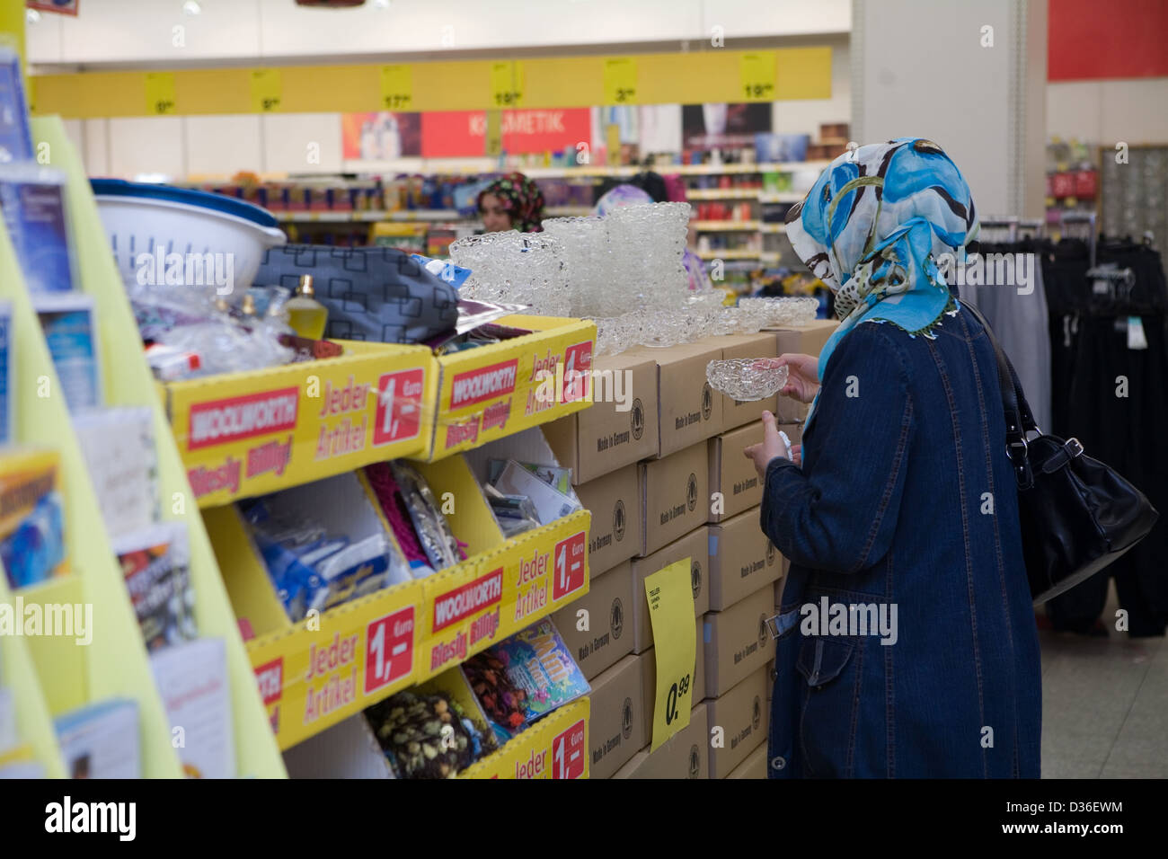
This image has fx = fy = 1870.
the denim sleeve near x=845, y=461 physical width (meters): 0.20
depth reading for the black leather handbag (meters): 3.14
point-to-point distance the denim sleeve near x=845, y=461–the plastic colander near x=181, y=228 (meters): 1.09
